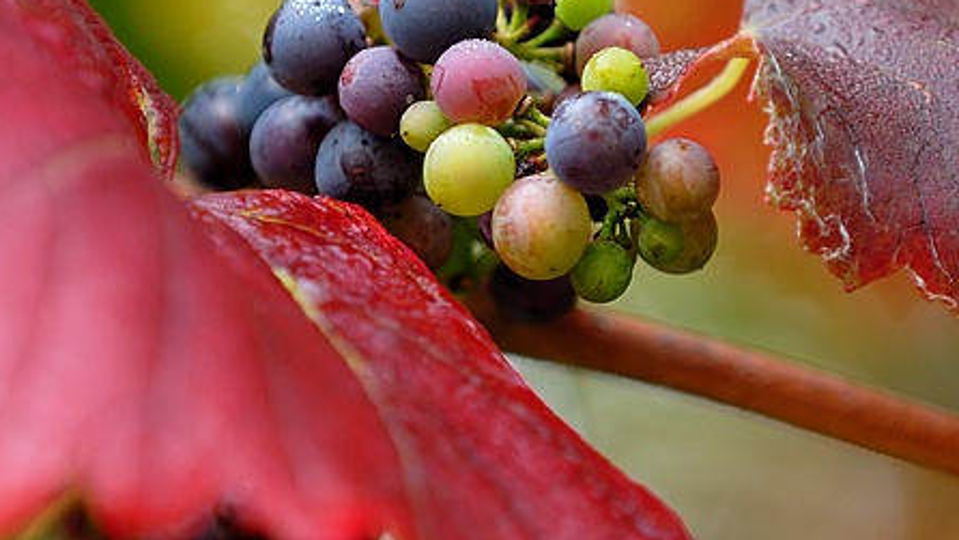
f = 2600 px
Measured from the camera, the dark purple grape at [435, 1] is 0.26 m away.
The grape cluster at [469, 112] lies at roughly 0.25 m from the camera.
